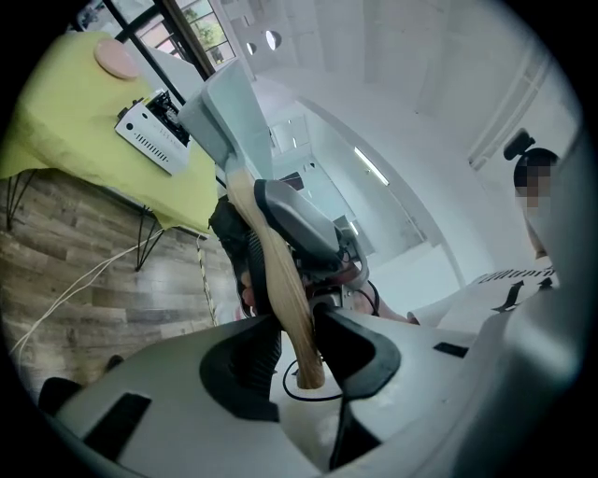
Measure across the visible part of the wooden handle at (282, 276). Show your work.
Actual size ≈ 2.1 cm
Endpoints: (266, 283), (297, 271)
Size in pixels = √((297 − 266)² + (283 − 271)²) = 33 px
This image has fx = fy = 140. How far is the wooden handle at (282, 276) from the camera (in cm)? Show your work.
Distance from the camera = focal length × actual size ÷ size in pixels = 140 × 2.1 ÷ 33 = 8.9 cm
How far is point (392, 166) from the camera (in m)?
1.30
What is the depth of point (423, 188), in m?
1.17
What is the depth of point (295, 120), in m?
3.12
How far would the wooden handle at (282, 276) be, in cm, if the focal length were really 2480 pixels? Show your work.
Distance from the camera = focal length × actual size ÷ size in pixels = 2480 × 2.1 ÷ 33 = 157.8 cm
